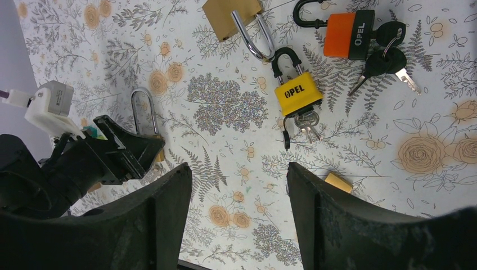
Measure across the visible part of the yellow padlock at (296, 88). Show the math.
Physical span ≈ 8.1 cm
Edge pixels: (282, 48), (305, 112)
Span in pixels = sqrt((305 - 282)^2 + (112 - 48)^2) = 68 px
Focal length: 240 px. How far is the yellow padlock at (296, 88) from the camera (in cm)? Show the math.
Depth = focal length * physical span / span in pixels = 240 * 8.1 / 68 = 28.6 cm
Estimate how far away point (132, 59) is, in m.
0.405
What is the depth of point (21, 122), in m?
0.604
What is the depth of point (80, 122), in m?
0.514
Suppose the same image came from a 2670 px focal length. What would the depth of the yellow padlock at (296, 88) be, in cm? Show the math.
Depth = focal length * physical span / span in pixels = 2670 * 8.1 / 68 = 318.0 cm
